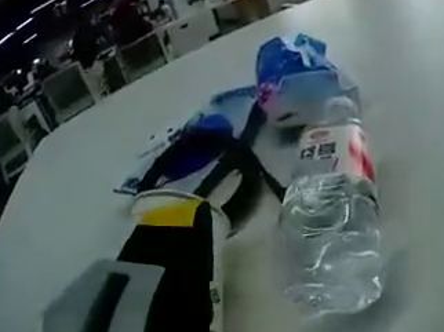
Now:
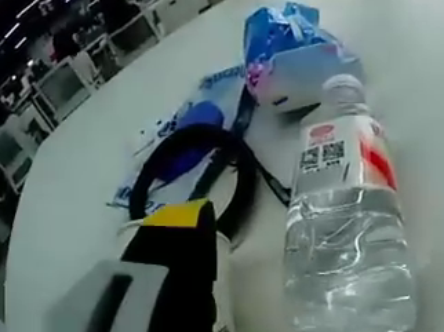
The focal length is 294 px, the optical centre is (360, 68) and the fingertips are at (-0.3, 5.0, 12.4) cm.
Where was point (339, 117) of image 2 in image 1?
[334, 126]
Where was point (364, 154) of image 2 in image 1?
[351, 153]
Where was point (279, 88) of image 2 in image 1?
[285, 106]
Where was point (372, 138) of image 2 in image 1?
[360, 143]
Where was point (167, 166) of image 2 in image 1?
[177, 164]
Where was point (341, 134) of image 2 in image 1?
[334, 137]
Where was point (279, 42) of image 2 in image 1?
[289, 66]
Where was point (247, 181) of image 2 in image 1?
[250, 180]
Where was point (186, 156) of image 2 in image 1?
[196, 157]
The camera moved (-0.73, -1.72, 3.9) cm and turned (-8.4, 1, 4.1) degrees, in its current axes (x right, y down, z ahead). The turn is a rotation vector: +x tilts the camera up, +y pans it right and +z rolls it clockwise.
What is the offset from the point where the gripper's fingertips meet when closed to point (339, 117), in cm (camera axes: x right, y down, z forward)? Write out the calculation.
In image 1: (334, 126)
Lens distortion: small
With the camera's turn undone = (334, 126) rotated by (8.4, -1, -4.1) degrees = (332, 84)
Shift in y = 84 - 117 = -33 px
Pixels from centre = 84 - 68 = 16 px
Depth = (focal length * move down - pixels from centre * move ahead) / shift = (294 * (-1.72) - 16 * 3.9) / (-33) = (-505.68 - 62.4) / (-33) = -568.08 / (-33) = 17.2 cm
Right of the camera = (x - centre x) * depth / focal length = (339 - 360) * 17.2 / 294 = -1.2 cm
Down from the camera = (y - centre y) * depth / focal length = (117 - 68) * 17.2 / 294 = 2.9 cm
From the fingertips = (right, down, depth) - fingertips = (-1.2, 2.9, 17.2) - (-0.3, 5.0, 12.4) = (-0.9, -2.1, 4.8) cm
Between the fingers? no
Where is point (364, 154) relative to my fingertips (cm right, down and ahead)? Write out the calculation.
In image 1: (351, 153)
Lens distortion: small
With the camera's turn undone = (351, 153) rotated by (8.4, -1, -4.1) degrees = (351, 109)
Shift in y = 109 - 154 = -45 px
Pixels from centre = 109 - 68 = 41 px
Depth = (focal length * move down - pixels from centre * move ahead) / shift = (294 * (-1.72) - 41 * 3.9) / (-45) = (-505.68 - 159.9) / (-45) = -665.58 / (-45) = 14.8 cm
Right of the camera = (x - centre x) * depth / focal length = (364 - 360) * 14.8 / 294 = 0.2 cm
Down from the camera = (y - centre y) * depth / focal length = (154 - 68) * 14.8 / 294 = 4.3 cm
From the fingertips = (right, down, depth) - fingertips = (0.2, 4.3, 14.8) - (-0.3, 5.0, 12.4) = (0.5, -0.7, 2.4) cm
Between the fingers? no
